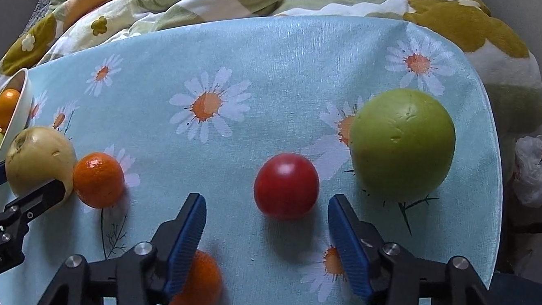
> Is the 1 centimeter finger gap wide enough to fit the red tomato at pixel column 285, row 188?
no
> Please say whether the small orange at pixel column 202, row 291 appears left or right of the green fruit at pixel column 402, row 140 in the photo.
left
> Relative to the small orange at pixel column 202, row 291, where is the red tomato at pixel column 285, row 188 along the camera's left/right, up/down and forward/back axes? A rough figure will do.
right 4 centimeters, up 5 centimeters and forward 2 centimeters
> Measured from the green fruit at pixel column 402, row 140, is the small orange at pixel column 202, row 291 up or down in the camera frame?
down
